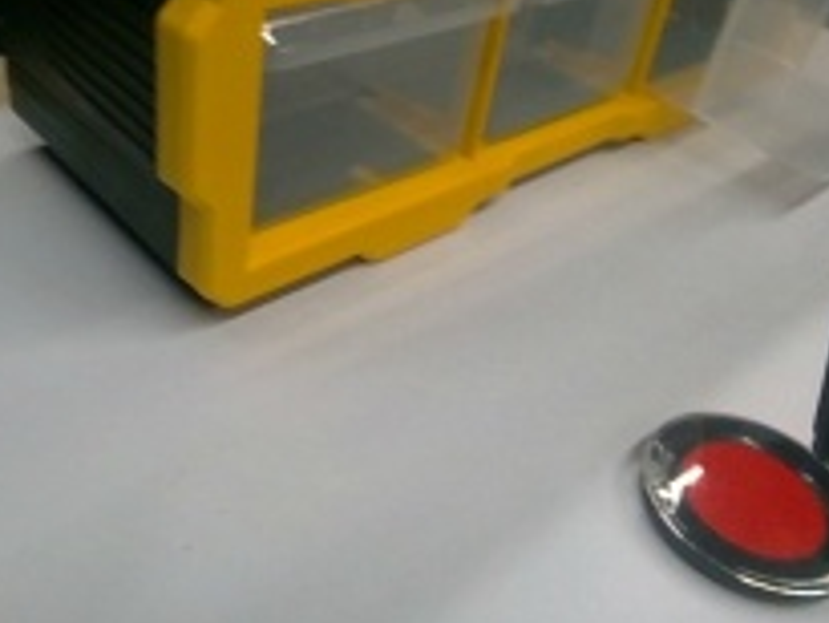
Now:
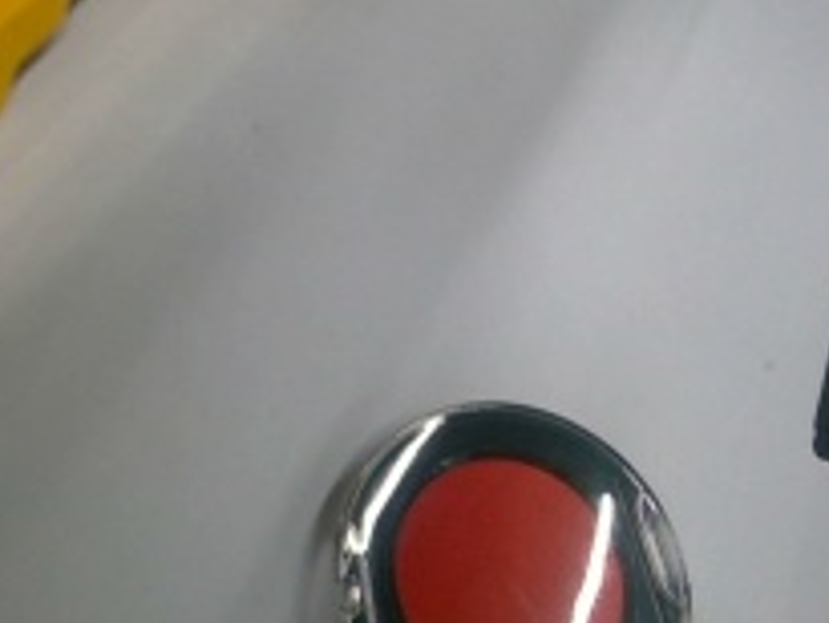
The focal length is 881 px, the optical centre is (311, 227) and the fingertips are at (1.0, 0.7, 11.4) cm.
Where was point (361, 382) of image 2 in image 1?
[658, 402]
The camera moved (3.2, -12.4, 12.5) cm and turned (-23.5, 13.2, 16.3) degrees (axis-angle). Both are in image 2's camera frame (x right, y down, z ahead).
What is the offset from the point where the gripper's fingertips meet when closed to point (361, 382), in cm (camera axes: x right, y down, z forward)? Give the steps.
In image 1: (658, 402)
Lens distortion: small
Corrected for the turn = (658, 402) rotated by (23.5, -13.2, -16.3) degrees = (427, -34)
Disparity in y = -34 − 382 = -416 px
Pixels from centre = -34 − 227 = -261 px
Depth = (focal length × move down − pixels from centre × move ahead) / disparity = (881 × (-12.4) − (-261) × 12.5) / (-416) = (-10924.4 − (-3262.5)) / (-416) = -7661.9 / (-416) = 18.4 cm
Right of the camera = (x − centre x) × depth / focal length = (361 − 311) × 18.4 / 881 = 1.0 cm
Down from the camera = (y − centre y) × depth / focal length = (382 − 227) × 18.4 / 881 = 3.2 cm
Offset = (right, down, depth) − fingertips = (1.0, 3.2, 18.4) − (1.0, 0.7, 11.4) = (0.0, 2.5, 7.0) cm
Between the fingers? no
